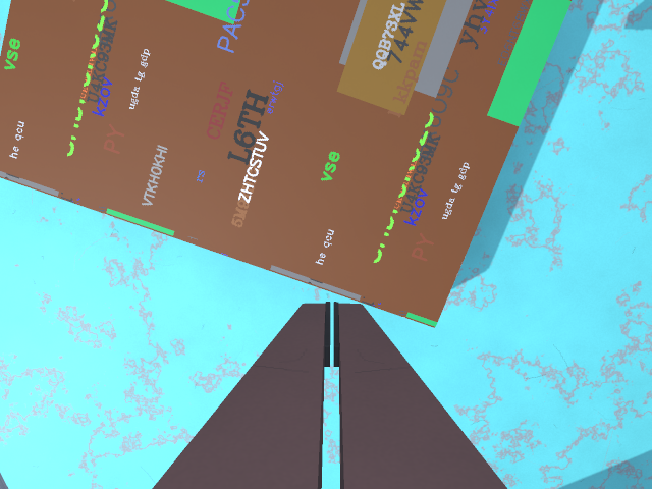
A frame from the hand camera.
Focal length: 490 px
From the camera, the spot at pixel column 102, row 387 is more distant than the spot at pixel column 514, row 129 by 73 mm.
Between the spot at pixel column 258, row 237 and the spot at pixel column 286, row 295, the one that lies farther from the camera is the spot at pixel column 286, row 295.
The estimated depth of the book at column 280, row 126 from the camera is 219 mm.
Measured point to point, the spot at pixel column 589, row 14 and the book at column 280, row 126 are 161 mm apart.
The actual distance between the spot at pixel column 512, row 268 and the spot at pixel column 258, row 237 is close to 138 mm.
